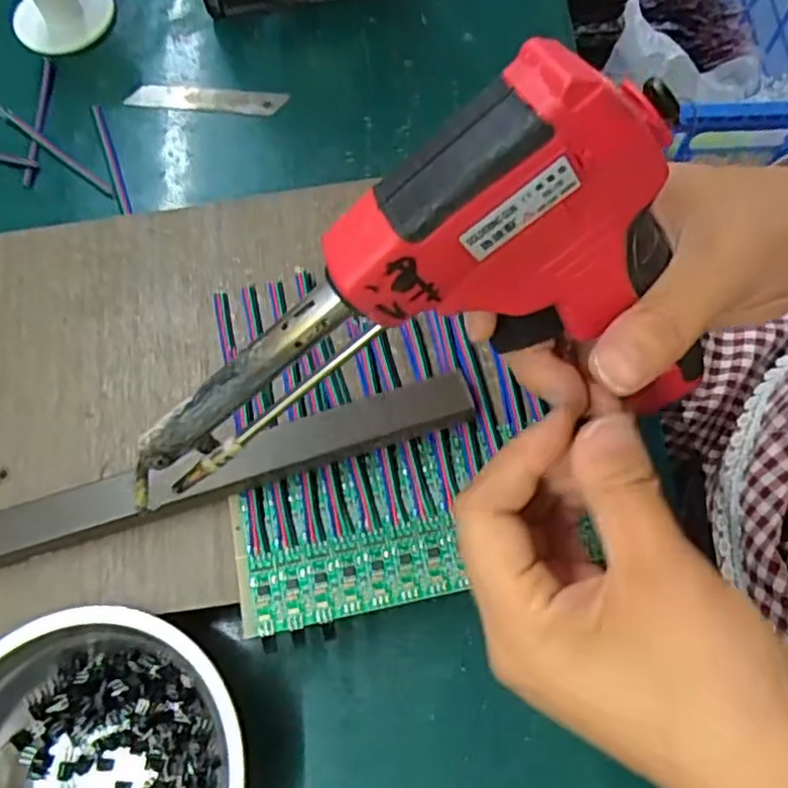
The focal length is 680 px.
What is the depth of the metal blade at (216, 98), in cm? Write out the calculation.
Edge pixels: (131, 94), (284, 105)
Real span ≈ 9.5 cm
Apparent span = sqrt((284 - 131)^2 + (105 - 94)^2) = 153 px
Distance from the camera = focal length * real span / apparent span = 680 * 9.5 / 153 = 42.2 cm
